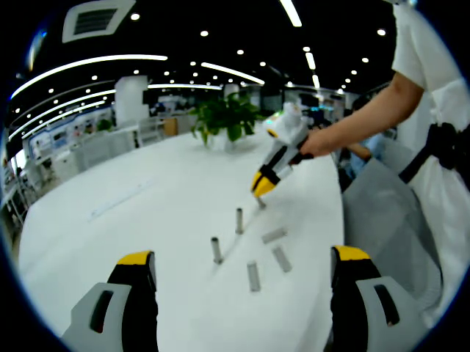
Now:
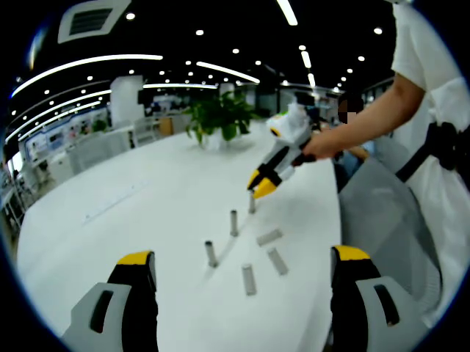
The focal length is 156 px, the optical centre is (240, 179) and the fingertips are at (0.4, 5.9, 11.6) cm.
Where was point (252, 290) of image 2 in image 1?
[256, 286]
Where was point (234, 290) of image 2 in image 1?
[238, 287]
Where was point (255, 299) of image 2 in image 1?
[259, 296]
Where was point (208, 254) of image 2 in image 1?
[213, 251]
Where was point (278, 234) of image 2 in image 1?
[283, 232]
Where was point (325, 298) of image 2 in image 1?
[326, 298]
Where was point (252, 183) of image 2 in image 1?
[255, 184]
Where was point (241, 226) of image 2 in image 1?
[247, 224]
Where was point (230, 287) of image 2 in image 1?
[235, 283]
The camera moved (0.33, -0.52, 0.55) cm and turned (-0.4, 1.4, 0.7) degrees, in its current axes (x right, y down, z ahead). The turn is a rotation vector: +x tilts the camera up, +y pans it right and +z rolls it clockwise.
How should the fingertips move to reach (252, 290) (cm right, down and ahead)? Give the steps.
In image 1: (256, 286)
Lens distortion: too large to triangulate
Depth by eye ≈ 18.7 cm
Right of the camera ≈ 1.8 cm
Down from the camera ≈ 16.2 cm
Offset = (right, down, depth) - fingertips = (1.8, 16.2, 18.7) - (0.4, 5.9, 11.6) = (1.4, 10.3, 7.1) cm
If I closed now, would that point be between the fingertips? no
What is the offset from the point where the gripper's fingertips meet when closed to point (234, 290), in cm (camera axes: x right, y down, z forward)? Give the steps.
In image 1: (238, 287)
Lens distortion: too large to triangulate
Depth by eye ≈ 18.6 cm
Right of the camera ≈ -0.8 cm
Down from the camera ≈ 16.2 cm
Offset = (right, down, depth) - fingertips = (-0.8, 16.2, 18.6) - (0.4, 5.9, 11.6) = (-1.2, 10.3, 7.0) cm
If I closed now, would that point be between the fingertips? no
